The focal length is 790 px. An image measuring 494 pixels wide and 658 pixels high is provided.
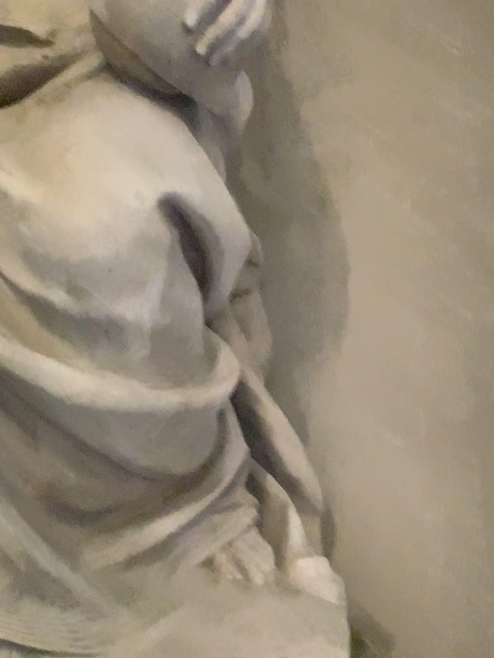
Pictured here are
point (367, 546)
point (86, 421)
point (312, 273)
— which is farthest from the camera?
point (312, 273)

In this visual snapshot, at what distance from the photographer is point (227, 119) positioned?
1907 mm

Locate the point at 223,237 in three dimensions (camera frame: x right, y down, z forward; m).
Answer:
(-0.05, -0.19, 1.65)

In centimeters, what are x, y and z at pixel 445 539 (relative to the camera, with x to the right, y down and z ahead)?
(55, 59, 218)

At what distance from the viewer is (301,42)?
262 cm

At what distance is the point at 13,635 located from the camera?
148cm

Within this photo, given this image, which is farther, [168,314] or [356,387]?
[356,387]

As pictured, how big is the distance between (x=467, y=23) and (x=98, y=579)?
181 centimetres

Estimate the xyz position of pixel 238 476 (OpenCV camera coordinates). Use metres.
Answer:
(-0.02, 0.36, 1.91)

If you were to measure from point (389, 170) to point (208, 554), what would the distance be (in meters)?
1.27

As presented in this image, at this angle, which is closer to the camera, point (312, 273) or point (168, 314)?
point (168, 314)

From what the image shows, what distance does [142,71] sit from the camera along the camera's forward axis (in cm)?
162

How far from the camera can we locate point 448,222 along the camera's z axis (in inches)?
89.5

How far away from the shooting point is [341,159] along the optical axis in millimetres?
2484

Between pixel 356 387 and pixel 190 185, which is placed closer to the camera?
pixel 190 185

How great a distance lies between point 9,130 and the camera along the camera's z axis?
62.1 inches

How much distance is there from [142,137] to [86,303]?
13.4 inches

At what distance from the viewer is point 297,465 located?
2124mm

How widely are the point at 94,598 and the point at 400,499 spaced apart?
1.02m

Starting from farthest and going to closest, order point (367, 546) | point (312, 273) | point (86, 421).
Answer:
1. point (312, 273)
2. point (367, 546)
3. point (86, 421)

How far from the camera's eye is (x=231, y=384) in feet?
5.89

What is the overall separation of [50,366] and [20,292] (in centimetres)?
16

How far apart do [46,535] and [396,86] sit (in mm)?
1661
